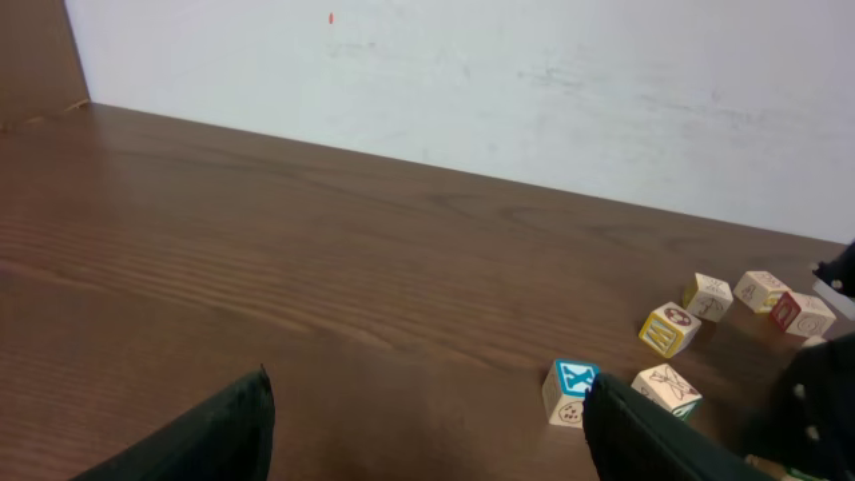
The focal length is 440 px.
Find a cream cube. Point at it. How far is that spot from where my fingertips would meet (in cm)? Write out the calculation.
Where the fingertips would meet: at (426, 395), depth: about 9.5 cm
Cream cube: at (762, 289), depth: about 41.7 cm
Ahead = object depth - fingertip depth = 41.7 - 9.5 = 32.2 cm
Right of the fingertips: about 32.3 cm
Down from the fingertips: about 1.3 cm
Distance = sqrt(ahead^2 + right^2 + down^2) = sqrt(32.2^2 + 32.3^2 + 1.3^2) = 45.6 cm
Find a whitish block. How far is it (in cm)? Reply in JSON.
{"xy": [657, 382], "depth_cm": 28.9}
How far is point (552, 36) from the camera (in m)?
0.506
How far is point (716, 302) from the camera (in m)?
0.391
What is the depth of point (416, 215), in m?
0.489
